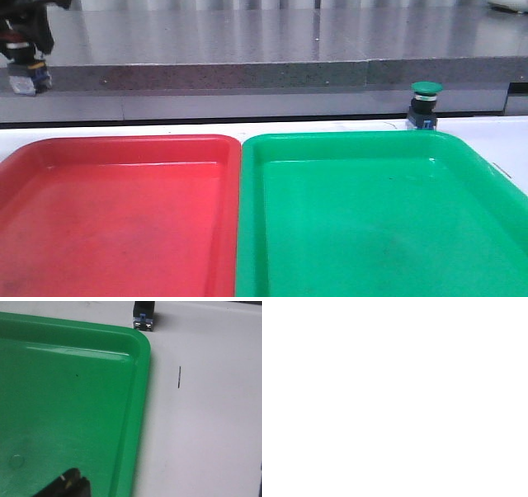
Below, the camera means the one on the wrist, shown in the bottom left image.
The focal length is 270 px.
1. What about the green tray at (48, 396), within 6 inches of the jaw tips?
no
